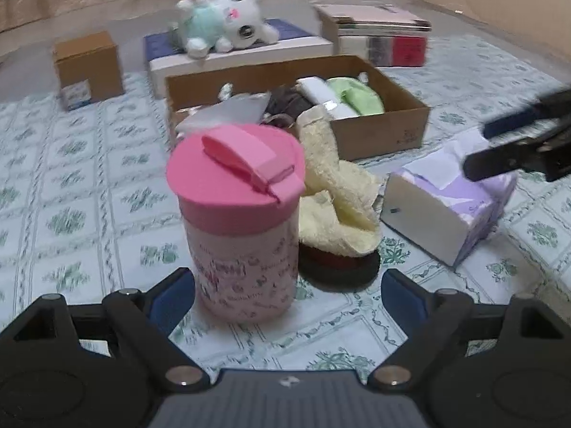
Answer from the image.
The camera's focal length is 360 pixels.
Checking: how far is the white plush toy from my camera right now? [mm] 585 millimetres.
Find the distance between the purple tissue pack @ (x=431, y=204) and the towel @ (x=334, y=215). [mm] 91 millimetres.
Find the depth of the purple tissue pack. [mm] 305 millimetres.
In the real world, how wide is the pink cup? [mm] 74 millimetres.
